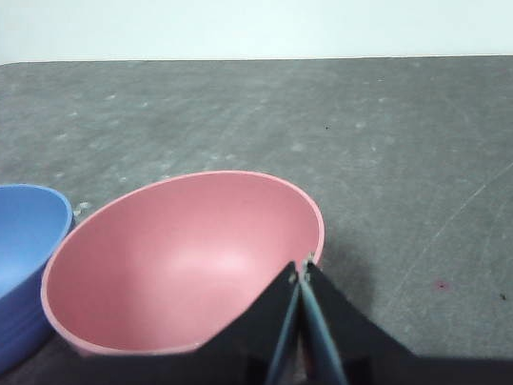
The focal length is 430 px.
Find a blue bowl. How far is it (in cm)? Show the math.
Pixel: (29, 216)
Endpoints: (30, 185), (30, 353)
Size in pixels = 353 - 185 = 168 px
Real size ≈ 11.4 cm
Distance = focal length * real size / size in pixels = 430 * 11.4 / 168 = 29.2 cm
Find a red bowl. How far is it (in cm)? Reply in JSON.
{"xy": [167, 264], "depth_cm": 27.8}
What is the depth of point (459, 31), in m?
0.69
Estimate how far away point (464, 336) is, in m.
0.25
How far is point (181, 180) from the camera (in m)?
0.29
